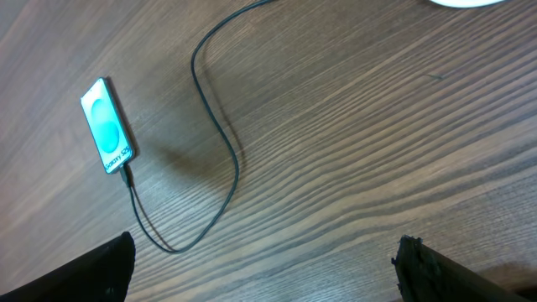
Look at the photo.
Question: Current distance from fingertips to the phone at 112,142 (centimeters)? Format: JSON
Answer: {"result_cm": 40.4}

